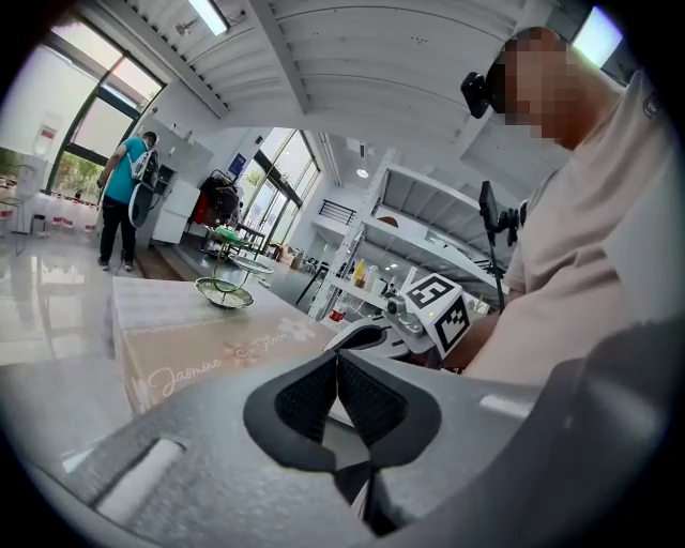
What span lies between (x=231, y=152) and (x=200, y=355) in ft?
12.99

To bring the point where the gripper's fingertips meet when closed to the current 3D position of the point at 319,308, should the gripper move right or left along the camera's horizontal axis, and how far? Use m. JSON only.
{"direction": "left", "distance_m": 0.127}

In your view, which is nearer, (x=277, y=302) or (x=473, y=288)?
(x=277, y=302)

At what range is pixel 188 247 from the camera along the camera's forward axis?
7.637ft

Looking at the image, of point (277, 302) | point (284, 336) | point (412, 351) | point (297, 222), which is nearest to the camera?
point (412, 351)

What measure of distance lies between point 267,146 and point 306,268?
14.753 ft

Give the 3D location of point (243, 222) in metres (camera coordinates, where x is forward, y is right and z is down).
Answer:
(4.114, -2.700, -1.409)

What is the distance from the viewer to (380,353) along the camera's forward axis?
168 mm

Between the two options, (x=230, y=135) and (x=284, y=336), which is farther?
(x=230, y=135)

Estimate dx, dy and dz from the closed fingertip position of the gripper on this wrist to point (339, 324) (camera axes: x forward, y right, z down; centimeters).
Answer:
(115.5, -0.1, 37.4)

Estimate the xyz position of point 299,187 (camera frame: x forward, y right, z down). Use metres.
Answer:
(5.749, -1.528, -3.234)

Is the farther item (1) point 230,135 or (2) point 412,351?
(1) point 230,135

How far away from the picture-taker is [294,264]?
6173 mm

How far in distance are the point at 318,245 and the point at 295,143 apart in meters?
4.25

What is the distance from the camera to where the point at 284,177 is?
4.74 metres

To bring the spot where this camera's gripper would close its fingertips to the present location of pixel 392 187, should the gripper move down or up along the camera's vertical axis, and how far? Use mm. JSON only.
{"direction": "up", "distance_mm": 730}

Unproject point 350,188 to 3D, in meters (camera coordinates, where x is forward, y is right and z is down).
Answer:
(6.877, 0.525, -3.762)

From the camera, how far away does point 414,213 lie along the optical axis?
1.40m

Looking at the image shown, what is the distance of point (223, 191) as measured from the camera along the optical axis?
2404mm

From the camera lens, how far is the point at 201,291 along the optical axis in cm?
49.2

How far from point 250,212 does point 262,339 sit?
4.85 metres

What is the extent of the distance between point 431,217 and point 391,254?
512mm

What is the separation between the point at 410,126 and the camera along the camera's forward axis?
1.36m

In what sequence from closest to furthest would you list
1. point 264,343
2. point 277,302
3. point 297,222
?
point 264,343 < point 277,302 < point 297,222

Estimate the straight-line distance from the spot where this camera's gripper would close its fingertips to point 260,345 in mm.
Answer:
475

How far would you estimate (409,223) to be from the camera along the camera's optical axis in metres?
5.71

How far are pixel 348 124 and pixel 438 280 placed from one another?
7.313ft
